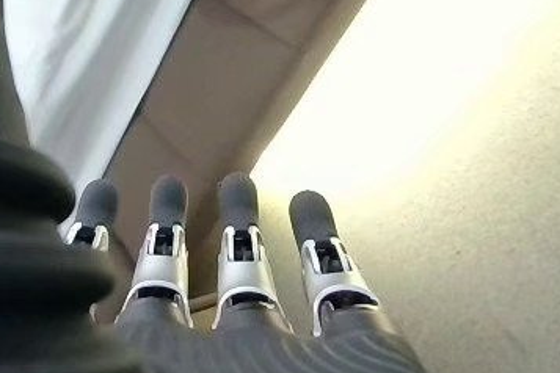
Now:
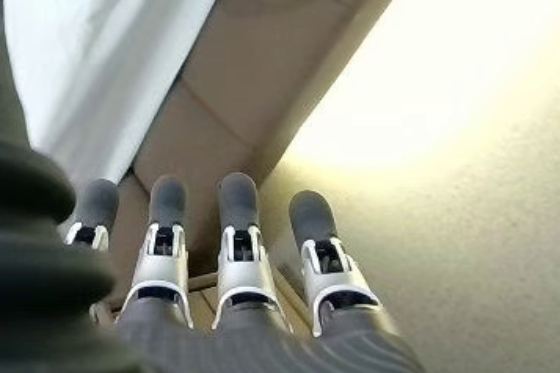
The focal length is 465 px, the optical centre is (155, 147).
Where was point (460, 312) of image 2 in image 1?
[411, 337]
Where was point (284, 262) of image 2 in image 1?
hidden
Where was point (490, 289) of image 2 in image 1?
[437, 314]
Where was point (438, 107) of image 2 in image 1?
[386, 139]
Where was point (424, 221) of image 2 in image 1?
[376, 249]
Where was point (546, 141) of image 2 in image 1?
[484, 173]
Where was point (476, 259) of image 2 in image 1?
[424, 285]
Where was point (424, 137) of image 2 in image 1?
[374, 167]
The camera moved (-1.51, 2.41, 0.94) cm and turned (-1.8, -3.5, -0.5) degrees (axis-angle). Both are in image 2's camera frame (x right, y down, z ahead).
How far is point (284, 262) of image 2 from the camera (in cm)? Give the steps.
Match in image 1: hidden, so can't triangulate
Estimated depth ≈ 76.4 cm
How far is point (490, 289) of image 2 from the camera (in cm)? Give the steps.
Match in image 1: (437, 314)
Lens distortion: small
Corrected for the turn = (437, 314) rotated by (1.8, 3.5, 0.5) degrees = (472, 307)
Shift in x = 472 - 490 = -18 px
Pixels from centre = 472 - 155 = 317 px
Depth = (focal length * move right - pixels from centre * move ahead) / shift = (465 * (-1.51) - 317 * 0.94) / (-18) = (-702.15 - 297.98) / (-18) = -1000.13 / (-18) = 55.6 cm
